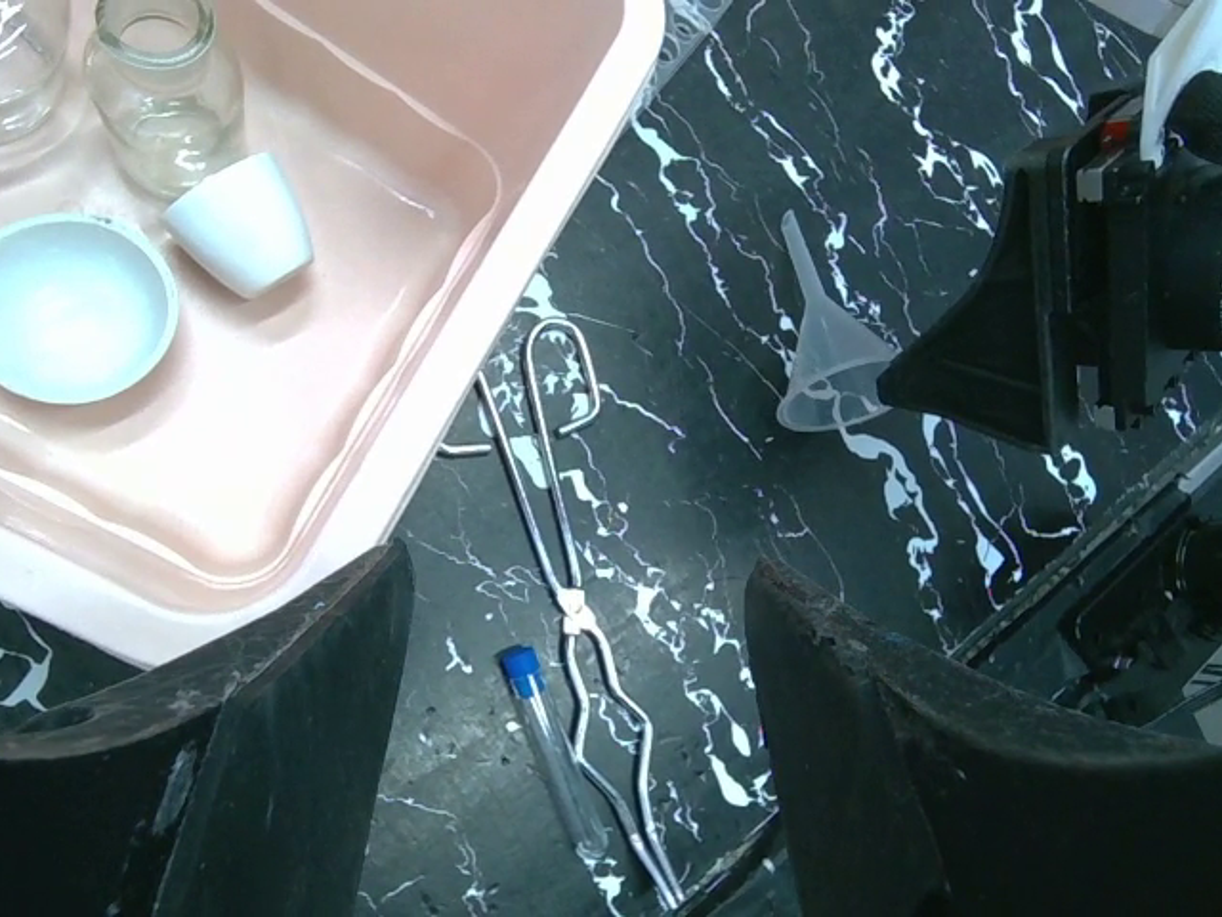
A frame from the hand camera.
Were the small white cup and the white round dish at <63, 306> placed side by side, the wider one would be the white round dish.
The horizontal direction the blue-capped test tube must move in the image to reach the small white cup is left.
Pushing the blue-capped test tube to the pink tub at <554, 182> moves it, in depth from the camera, closer
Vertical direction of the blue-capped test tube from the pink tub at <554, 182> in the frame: down
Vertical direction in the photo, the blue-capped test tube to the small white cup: up.
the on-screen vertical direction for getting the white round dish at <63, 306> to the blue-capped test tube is down
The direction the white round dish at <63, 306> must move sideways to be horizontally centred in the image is right.
